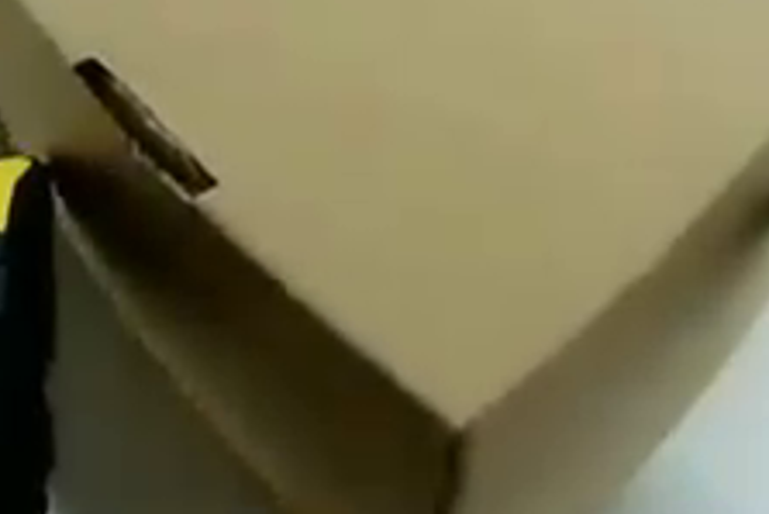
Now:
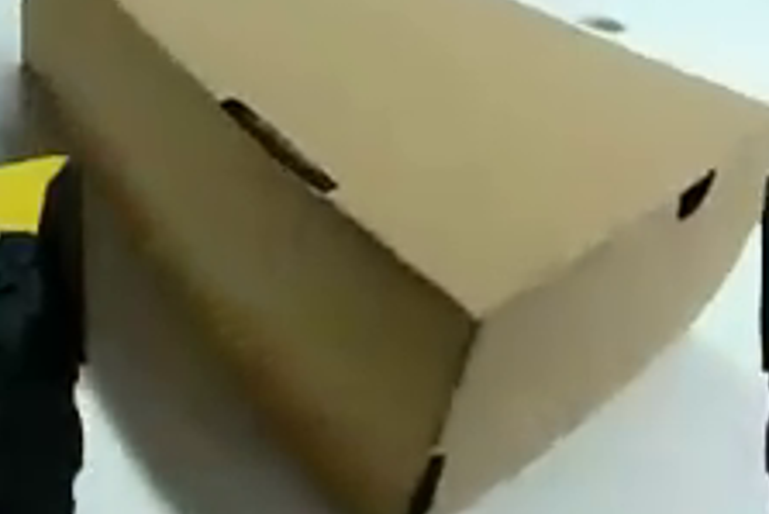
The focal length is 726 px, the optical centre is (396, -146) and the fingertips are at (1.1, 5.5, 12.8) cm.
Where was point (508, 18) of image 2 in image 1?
out of view
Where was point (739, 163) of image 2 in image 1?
out of view
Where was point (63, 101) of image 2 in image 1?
[7, 102]
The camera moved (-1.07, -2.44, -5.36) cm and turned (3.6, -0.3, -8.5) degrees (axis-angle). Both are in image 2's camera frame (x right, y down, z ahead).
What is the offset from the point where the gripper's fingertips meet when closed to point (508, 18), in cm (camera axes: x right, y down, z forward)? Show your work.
Match in image 1: out of view, so can't triangulate
Depth: about 25.9 cm
Right of the camera: about 4.1 cm
Down from the camera: about 6.0 cm
From the fingertips = (right, down, depth) - fingertips = (4.1, 6.0, 25.9) - (1.1, 5.5, 12.8) = (3.0, 0.5, 13.1) cm
Would the fingertips close on that exact spot? no
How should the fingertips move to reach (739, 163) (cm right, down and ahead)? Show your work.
Match in image 1: out of view, so can't triangulate
Depth: about 17.1 cm
Right of the camera: about 9.5 cm
Down from the camera: about 8.6 cm
From the fingertips = (right, down, depth) - fingertips = (9.5, 8.6, 17.1) - (1.1, 5.5, 12.8) = (8.4, 3.1, 4.3) cm
Would the fingertips close on that exact spot? no
